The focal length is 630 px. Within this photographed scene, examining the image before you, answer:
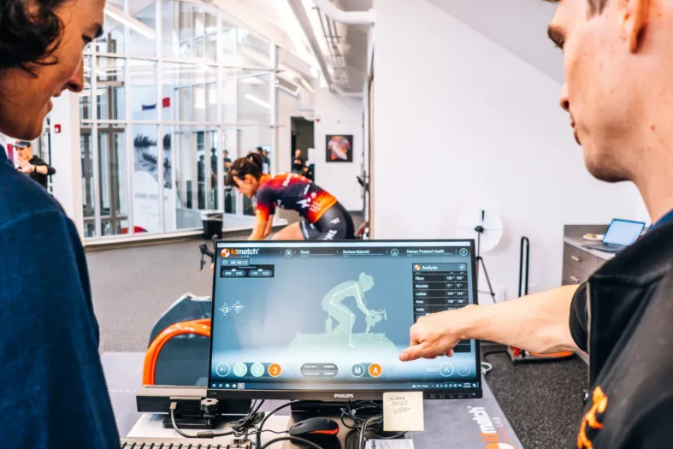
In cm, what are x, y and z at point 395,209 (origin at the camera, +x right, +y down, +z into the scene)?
(48, -12, 505)

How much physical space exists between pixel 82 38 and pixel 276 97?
12630 mm

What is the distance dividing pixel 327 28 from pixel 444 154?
121 inches

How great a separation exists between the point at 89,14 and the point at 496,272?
4808 mm

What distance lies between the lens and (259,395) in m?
1.55

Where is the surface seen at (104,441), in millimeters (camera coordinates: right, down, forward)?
(-247, 232, 663)

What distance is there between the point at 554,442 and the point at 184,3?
10.6 meters

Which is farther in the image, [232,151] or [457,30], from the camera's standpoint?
[232,151]

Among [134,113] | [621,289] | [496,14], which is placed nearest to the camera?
[621,289]

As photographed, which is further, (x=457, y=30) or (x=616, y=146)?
(x=457, y=30)

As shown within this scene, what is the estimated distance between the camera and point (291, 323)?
5.19 feet

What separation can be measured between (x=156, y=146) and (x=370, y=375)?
33.9 ft

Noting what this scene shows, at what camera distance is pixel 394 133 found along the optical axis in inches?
196

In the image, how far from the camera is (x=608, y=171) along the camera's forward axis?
0.74 metres

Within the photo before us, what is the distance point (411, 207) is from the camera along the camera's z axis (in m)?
5.05

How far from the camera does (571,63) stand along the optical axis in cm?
74

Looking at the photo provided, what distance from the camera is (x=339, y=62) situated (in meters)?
9.90

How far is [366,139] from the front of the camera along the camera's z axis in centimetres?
885

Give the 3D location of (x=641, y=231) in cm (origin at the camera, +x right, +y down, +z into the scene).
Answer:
(213, 5, 437)

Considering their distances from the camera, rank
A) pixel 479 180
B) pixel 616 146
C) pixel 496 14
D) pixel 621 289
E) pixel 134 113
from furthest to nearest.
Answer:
pixel 134 113 → pixel 479 180 → pixel 496 14 → pixel 616 146 → pixel 621 289

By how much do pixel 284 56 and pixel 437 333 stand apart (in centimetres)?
1323

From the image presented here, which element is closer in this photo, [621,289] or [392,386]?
[621,289]

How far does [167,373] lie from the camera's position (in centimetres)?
280
